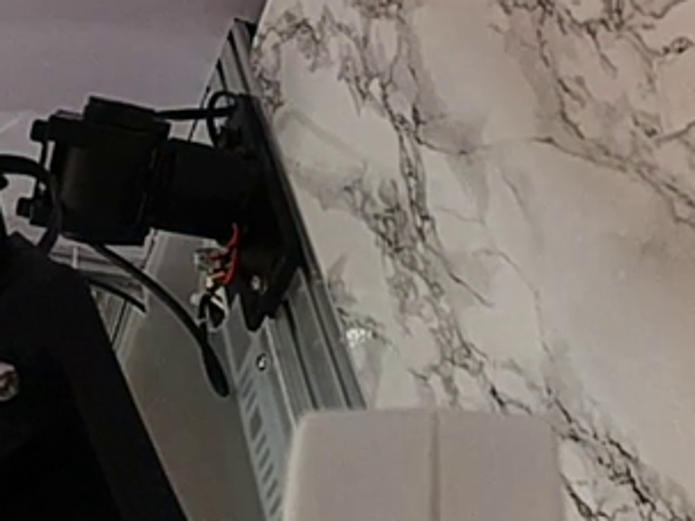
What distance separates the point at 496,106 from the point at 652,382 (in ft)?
0.45

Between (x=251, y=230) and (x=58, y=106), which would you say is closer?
(x=251, y=230)

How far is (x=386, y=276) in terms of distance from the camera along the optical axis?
36.5cm

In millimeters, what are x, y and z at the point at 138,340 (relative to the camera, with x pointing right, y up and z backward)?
(-214, -81, -788)

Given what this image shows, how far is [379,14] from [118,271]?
0.47m

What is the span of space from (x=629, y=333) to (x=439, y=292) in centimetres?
10.6

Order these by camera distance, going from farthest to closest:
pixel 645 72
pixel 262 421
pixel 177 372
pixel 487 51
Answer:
1. pixel 177 372
2. pixel 262 421
3. pixel 487 51
4. pixel 645 72

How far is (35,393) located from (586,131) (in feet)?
0.66

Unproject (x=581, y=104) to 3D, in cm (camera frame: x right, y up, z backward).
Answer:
(8.1, 5.5, -26.5)

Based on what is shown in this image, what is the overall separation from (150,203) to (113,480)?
1.252ft

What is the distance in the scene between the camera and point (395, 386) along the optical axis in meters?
0.34

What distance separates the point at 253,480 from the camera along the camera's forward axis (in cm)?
46.3

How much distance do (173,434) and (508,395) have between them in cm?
42.3

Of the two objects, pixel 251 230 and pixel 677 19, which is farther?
pixel 251 230

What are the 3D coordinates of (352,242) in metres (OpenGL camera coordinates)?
(0.002, 0.009, -0.401)

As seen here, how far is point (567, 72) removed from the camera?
0.27 metres

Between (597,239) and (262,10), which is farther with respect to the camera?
(262,10)

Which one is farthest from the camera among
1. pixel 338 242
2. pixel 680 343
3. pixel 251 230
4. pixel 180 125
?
pixel 180 125

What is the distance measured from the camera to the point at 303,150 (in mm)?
481

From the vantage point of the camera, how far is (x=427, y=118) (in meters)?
0.36

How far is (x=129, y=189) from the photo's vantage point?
0.47m

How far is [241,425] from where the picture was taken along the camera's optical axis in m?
0.49

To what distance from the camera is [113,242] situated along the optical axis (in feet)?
1.57
